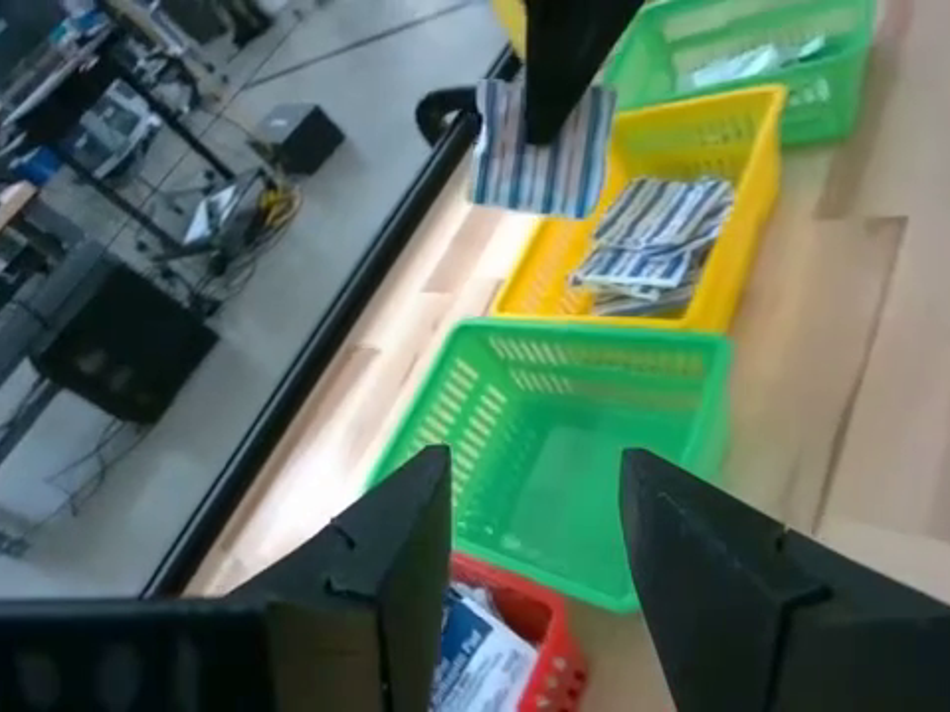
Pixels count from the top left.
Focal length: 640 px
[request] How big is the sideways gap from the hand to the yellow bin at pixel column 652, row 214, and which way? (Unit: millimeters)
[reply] 86 millimeters to the right.
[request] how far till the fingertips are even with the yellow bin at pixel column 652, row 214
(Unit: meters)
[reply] 0.271 meters.
